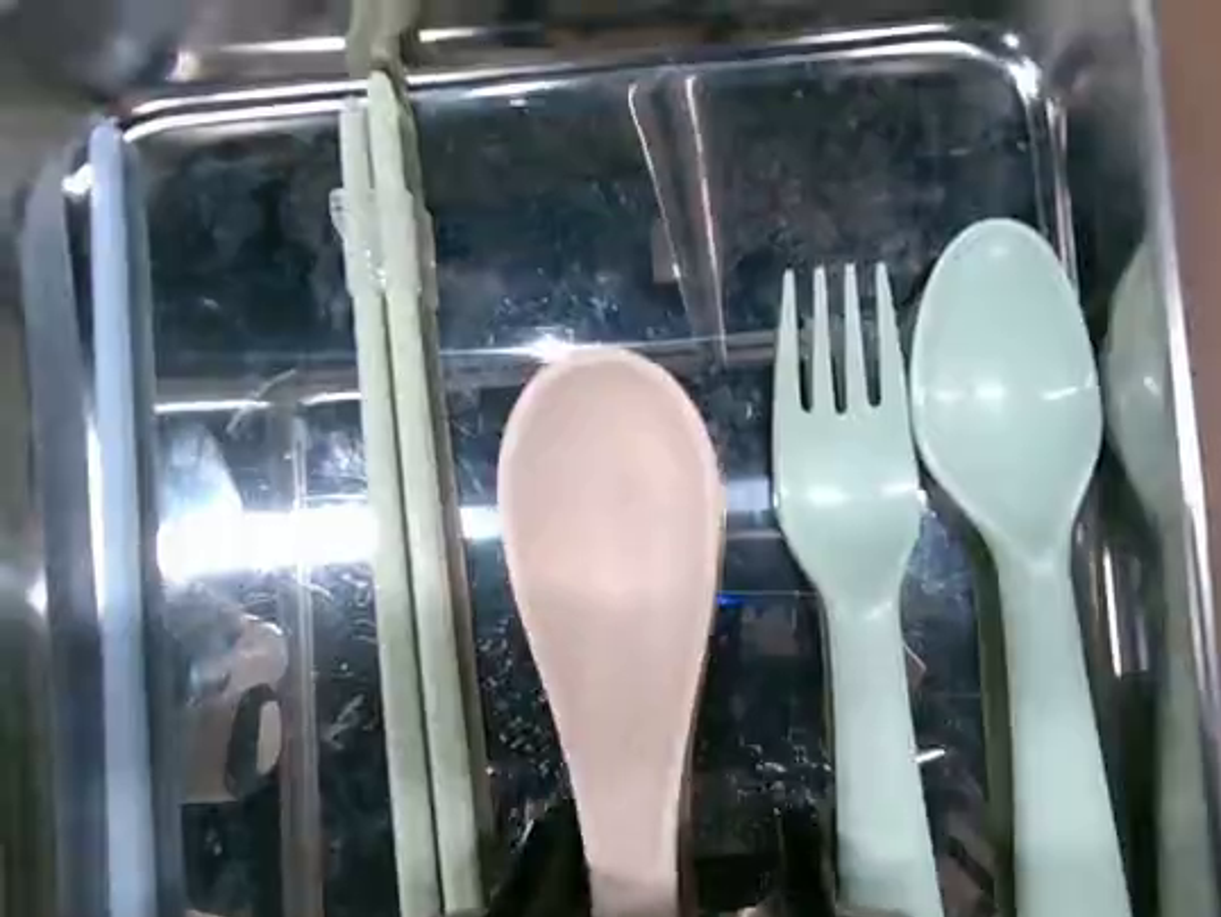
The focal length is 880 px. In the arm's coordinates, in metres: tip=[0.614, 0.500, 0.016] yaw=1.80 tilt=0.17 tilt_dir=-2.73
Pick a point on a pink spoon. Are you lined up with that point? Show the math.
Pink spoon: pixel (607, 548)
Where the gripper would land: (681, 856)
Offset right in the picture ≈ -0.009 m
Offset up in the picture ≈ 0.053 m
Picture right, in the arm's axes = (cos(yaw), sin(yaw)) = (cos(1.80), sin(1.80)) = (-0.227, 0.974)
Picture up, in the arm's axes = (-sin(yaw), cos(yaw)) = (-0.974, -0.227)
Move = offset right × picture right + offset up × picture up = -0.009 × (-0.227, 0.974) + 0.053 × (-0.974, -0.227) = (-0.050, -0.021) m
Goal = tip + move = (0.614, 0.500) + (-0.050, -0.021) = (0.564, 0.479) m
Length of the move = √((-0.050)² + (-0.021)²) = 0.054 m
Lined up (within 0.02 m)? 0.054 ≥ 0.02, so no
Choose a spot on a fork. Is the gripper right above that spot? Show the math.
Fork: pixel (856, 613)
Where the gripper would land: (681, 856)
Offset right in the picture ≈ 0.032 m
Offset up in the picture ≈ 0.043 m
Picture right, in the arm's axes = (cos(yaw), sin(yaw)) = (cos(1.80), sin(1.80)) = (-0.227, 0.974)
Picture up, in the arm's axes = (-sin(yaw), cos(yaw)) = (-0.974, -0.227)
Move = offset right × picture right + offset up × picture up = 0.032 × (-0.227, 0.974) + 0.043 × (-0.974, -0.227) = (-0.049, 0.021) m
Goal = tip + move = (0.614, 0.500) + (-0.049, 0.021) = (0.565, 0.521) m
Length of the move = √((-0.049)² + 0.021²) = 0.053 m
Lined up (within 0.02 m)? 0.053 ≥ 0.02, so no
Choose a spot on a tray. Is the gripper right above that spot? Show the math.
Tray: pixel (1210, 682)
Where the gripper would land: (681, 856)
Offset right in the picture ≈ 0.087 m
Offset up in the picture ≈ 0.031 m
Picture right, in the arm's axes = (cos(yaw), sin(yaw)) = (cos(1.80), sin(1.80)) = (-0.227, 0.974)
Picture up, in the arm's axes = (-sin(yaw), cos(yaw)) = (-0.974, -0.227)
Move = offset right × picture right + offset up × picture up = 0.087 × (-0.227, 0.974) + 0.031 × (-0.974, -0.227) = (-0.050, 0.078) m
Goal = tip + move = (0.614, 0.500) + (-0.050, 0.078) = (0.564, 0.578) m
Length of the move = √((-0.050)² + 0.078²) = 0.093 m
Lined up (within 0.02 m)? 0.093 ≥ 0.02, so no
